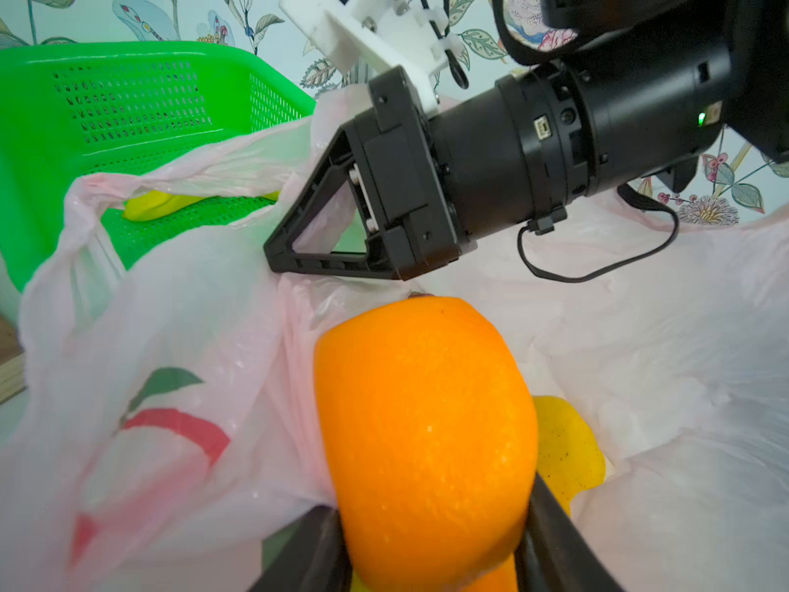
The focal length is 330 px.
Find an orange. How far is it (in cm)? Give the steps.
Pixel: (423, 420)
Opposite edges: (328, 465), (537, 422)
Apparent size = sqrt((537 - 328)^2 + (465 - 422)^2) = 213 px
Real size ≈ 4.8 cm
Distance = focal length * real size / apparent size = 330 * 4.8 / 213 = 7.4 cm
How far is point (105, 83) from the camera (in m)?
0.371
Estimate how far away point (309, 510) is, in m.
0.073
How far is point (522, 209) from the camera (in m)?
0.136
